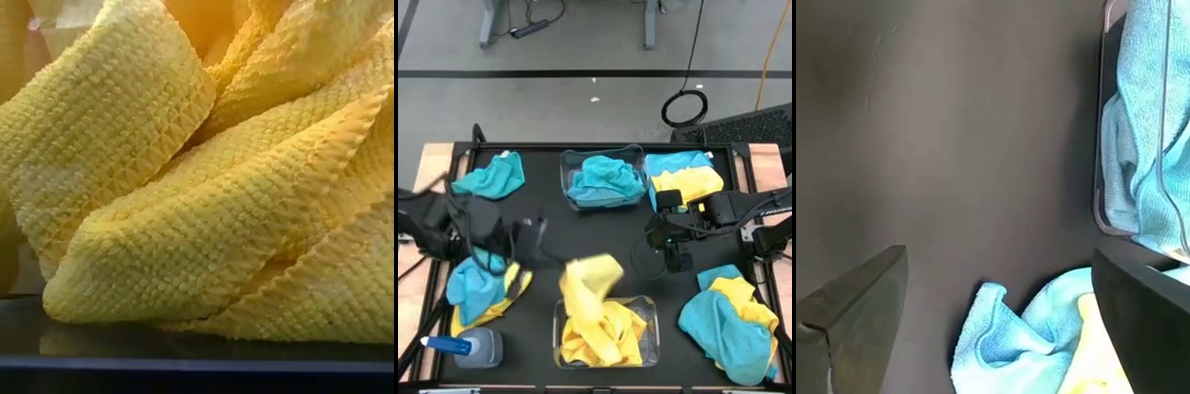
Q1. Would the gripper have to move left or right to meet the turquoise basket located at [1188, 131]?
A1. Right, I think.

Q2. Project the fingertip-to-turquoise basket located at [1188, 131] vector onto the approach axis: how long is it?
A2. It's 17.6 centimetres.

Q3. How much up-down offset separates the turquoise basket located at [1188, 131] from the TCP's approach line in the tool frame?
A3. Jog 0.9 centimetres up.

